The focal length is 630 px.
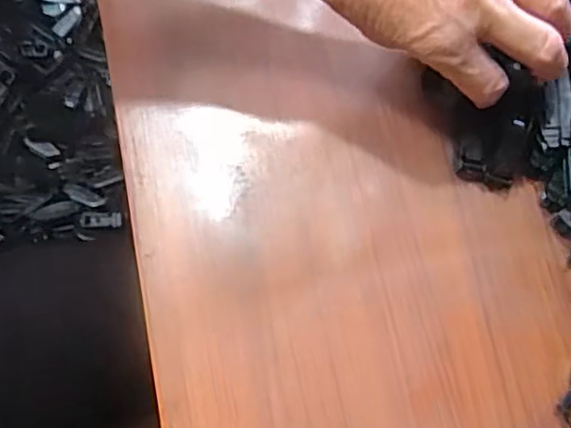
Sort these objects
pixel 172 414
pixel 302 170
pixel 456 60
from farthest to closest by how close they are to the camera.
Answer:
pixel 302 170 → pixel 172 414 → pixel 456 60

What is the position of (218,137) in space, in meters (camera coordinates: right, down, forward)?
(-0.038, -0.044, 0.366)

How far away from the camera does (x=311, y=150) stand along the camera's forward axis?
0.364m

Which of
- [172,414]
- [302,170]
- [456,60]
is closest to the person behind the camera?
[456,60]

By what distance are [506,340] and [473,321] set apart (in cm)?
2.0

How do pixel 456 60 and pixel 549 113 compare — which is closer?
pixel 456 60

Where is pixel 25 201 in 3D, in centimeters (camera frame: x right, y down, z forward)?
(-30.7, -1.4, 75.8)

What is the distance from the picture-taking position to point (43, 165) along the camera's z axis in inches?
29.99

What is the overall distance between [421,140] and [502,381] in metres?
0.145

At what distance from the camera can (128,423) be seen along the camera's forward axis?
0.480 m

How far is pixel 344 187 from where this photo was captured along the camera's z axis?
0.360m

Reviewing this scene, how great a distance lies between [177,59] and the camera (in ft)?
1.233

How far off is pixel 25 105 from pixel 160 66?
1.473 ft

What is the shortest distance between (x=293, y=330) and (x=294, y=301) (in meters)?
0.015

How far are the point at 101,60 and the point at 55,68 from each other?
0.055 metres

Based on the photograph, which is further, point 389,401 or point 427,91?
point 427,91

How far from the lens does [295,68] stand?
37.8 cm

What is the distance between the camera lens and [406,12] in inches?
11.10

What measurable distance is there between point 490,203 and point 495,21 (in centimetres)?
11.7

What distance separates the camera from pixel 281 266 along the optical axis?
1.149 feet

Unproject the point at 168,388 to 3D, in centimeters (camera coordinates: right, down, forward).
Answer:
(-6.1, 9.1, 32.9)

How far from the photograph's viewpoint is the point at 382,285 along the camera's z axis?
352 mm

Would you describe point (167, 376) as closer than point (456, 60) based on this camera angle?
No
